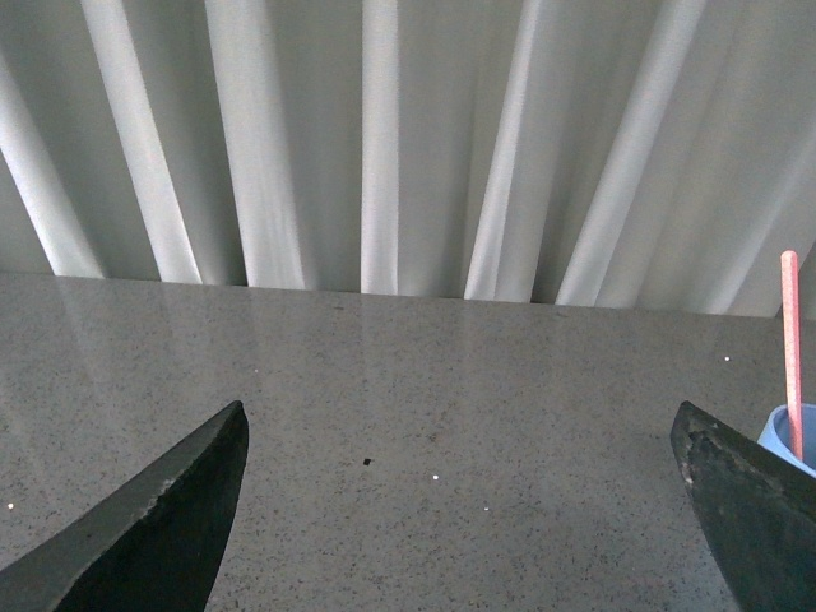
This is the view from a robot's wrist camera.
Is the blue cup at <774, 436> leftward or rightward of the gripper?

My answer: right.

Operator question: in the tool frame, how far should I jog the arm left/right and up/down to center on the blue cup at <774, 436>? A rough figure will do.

You'd move 0.23 m to the right and 0.17 m down.

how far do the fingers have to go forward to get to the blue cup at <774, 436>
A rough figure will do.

About 0.17 m, forward only.

